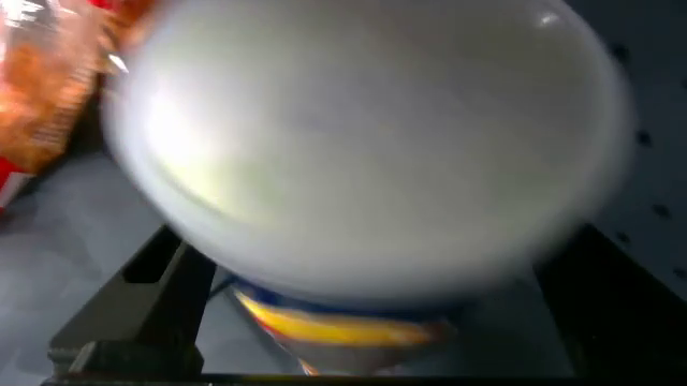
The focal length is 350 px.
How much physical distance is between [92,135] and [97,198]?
0.257 ft

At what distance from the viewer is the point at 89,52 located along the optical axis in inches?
9.89

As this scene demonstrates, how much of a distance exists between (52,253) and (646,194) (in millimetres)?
363

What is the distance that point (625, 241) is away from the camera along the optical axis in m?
0.178

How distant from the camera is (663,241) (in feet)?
0.540

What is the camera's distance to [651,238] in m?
0.168

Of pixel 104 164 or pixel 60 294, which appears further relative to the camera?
pixel 104 164

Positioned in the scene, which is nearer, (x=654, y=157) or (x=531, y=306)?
(x=654, y=157)

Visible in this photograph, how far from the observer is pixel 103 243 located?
261 mm

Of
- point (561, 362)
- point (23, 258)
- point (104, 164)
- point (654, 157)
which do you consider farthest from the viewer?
point (104, 164)

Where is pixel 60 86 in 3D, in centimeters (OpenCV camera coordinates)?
(-20.6, -8.0, 25.8)

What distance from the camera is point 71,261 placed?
0.831 feet

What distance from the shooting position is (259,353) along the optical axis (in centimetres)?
21.8

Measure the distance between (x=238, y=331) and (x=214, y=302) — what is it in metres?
0.027

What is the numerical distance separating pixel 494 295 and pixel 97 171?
0.330 m

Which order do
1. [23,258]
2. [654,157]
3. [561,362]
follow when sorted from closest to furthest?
[654,157]
[561,362]
[23,258]

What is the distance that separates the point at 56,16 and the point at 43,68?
37 millimetres

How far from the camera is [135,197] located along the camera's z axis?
28.5 centimetres

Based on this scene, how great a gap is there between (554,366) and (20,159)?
1.334ft

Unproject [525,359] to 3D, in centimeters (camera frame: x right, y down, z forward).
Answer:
(11.2, 10.1, 21.6)

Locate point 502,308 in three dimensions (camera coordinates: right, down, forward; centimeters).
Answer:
(10.6, 7.5, 23.3)

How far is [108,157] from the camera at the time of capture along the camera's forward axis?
1.019 feet

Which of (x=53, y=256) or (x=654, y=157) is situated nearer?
(x=654, y=157)
